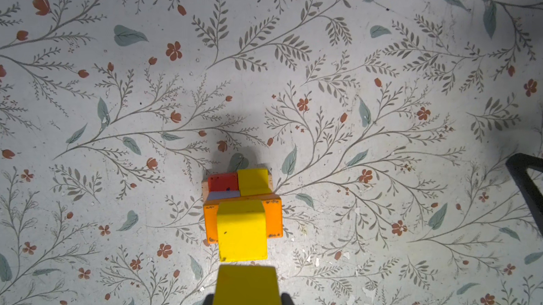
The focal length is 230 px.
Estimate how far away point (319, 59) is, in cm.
24.3
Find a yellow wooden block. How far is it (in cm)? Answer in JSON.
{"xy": [253, 178], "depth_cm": 22.7}
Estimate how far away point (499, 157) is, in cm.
27.2
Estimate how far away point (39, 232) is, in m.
0.250
